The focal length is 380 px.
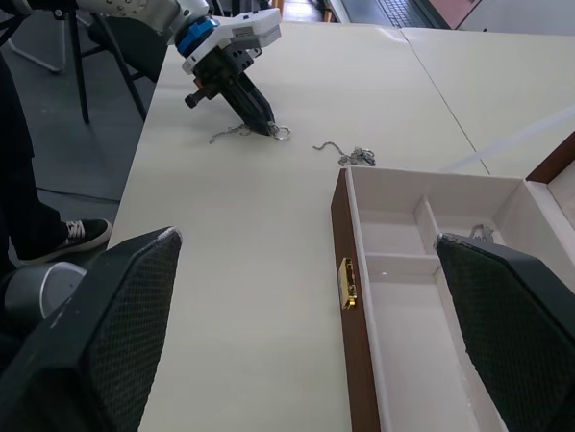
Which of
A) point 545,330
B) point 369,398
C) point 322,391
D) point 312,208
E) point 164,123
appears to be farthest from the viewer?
point 164,123

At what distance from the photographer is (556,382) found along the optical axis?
62mm

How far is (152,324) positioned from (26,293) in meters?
0.38

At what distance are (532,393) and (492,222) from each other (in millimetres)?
342

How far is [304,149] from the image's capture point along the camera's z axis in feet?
1.38

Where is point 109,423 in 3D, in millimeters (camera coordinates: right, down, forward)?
(-30, 34, 62)

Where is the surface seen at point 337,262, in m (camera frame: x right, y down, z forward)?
(0.042, 0.039, 0.317)

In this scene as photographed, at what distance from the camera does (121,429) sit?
6.6 centimetres

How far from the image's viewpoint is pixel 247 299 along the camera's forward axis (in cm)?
29.3

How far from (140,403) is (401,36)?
713 mm

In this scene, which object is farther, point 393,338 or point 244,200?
point 244,200

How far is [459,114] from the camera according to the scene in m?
0.51

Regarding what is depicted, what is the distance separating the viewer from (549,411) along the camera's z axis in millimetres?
64

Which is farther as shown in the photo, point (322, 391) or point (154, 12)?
point (154, 12)

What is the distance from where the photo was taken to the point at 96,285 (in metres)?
0.07

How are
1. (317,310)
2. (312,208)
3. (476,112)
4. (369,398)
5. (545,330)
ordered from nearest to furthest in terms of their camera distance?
(545,330), (369,398), (317,310), (312,208), (476,112)

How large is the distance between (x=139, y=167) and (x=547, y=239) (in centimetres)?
38.1

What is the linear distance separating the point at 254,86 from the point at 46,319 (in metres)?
0.39

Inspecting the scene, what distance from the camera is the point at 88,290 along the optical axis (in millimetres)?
65

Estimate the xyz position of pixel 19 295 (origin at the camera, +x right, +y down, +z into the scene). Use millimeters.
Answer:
(-269, 80, 371)

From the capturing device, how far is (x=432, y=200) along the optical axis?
0.35 metres

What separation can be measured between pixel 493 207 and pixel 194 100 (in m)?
0.32

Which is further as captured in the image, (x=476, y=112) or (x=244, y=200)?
(x=476, y=112)
